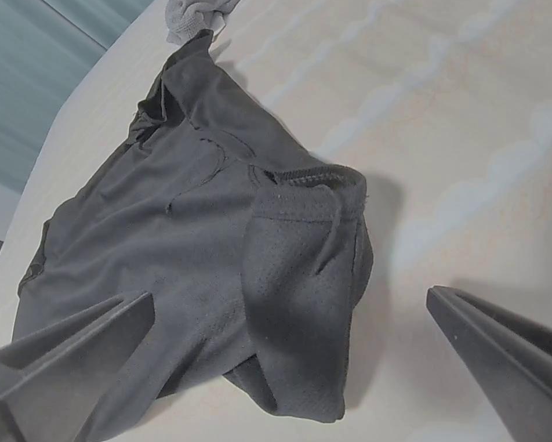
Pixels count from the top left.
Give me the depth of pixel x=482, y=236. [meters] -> 0.107 m
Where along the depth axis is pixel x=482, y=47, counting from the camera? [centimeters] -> 12.4 cm
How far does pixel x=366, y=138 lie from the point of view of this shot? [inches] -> 6.1 in
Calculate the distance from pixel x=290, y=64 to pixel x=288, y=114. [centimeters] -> 5.5 cm
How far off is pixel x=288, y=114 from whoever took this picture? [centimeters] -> 20.2 cm
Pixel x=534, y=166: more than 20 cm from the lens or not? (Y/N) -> N
